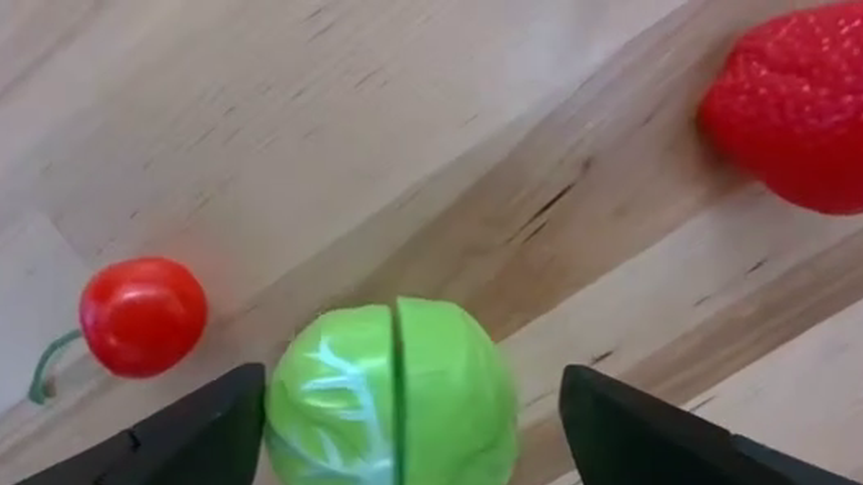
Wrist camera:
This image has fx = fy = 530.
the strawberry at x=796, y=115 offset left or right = right 6.7 centimeters
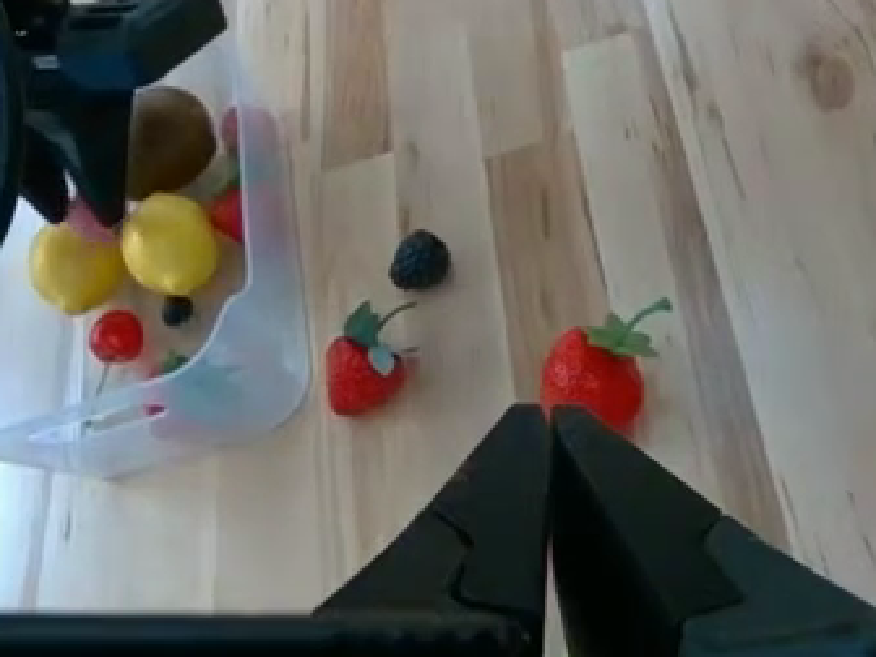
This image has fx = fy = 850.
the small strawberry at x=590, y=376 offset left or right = right 2.6 centimeters
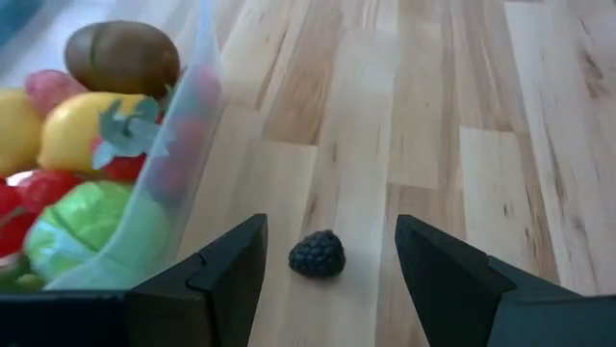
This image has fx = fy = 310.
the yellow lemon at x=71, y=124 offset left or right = left 13.0 centimeters
